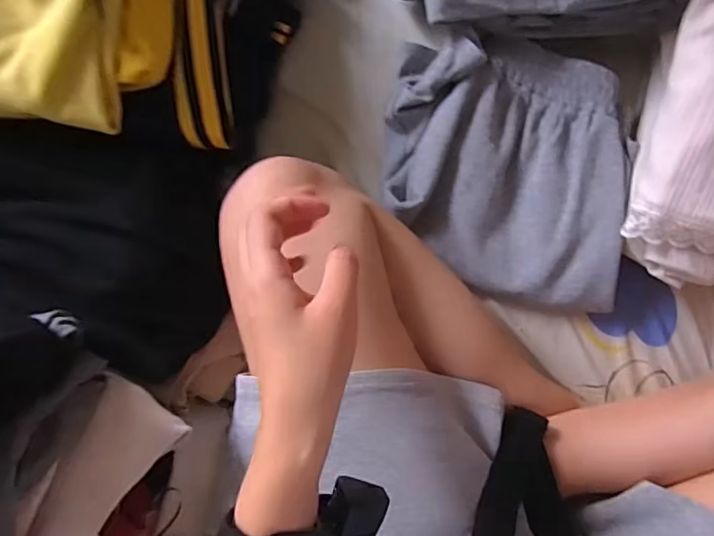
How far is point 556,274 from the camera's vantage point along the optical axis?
477mm

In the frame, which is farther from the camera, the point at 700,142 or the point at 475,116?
the point at 475,116

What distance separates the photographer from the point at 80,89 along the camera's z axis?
436mm

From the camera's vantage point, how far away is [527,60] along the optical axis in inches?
19.49

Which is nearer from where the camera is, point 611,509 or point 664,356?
point 611,509

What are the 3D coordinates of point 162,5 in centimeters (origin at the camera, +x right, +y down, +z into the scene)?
(-13.4, -18.9, 45.9)

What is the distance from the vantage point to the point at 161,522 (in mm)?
431

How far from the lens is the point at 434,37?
54.1 centimetres

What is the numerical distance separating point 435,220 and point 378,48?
0.579ft

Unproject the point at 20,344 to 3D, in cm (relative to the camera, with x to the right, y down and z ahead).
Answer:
(-19.6, 4.9, 37.6)

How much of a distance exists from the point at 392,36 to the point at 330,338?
0.376 meters

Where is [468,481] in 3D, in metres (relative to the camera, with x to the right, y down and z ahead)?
(0.089, 0.168, 0.408)

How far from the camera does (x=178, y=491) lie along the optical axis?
17.40 inches

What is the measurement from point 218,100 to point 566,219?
1.008ft

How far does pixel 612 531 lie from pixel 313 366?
30.8 centimetres

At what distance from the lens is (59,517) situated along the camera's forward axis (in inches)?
14.65

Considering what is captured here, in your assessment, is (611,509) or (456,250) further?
(456,250)

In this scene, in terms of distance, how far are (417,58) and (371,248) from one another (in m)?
0.213

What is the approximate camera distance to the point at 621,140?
471 mm

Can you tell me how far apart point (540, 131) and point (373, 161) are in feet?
0.520

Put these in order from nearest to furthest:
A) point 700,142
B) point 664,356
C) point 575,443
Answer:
point 700,142 → point 575,443 → point 664,356

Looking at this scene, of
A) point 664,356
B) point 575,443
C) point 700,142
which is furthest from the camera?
point 664,356

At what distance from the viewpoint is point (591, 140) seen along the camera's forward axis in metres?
0.473
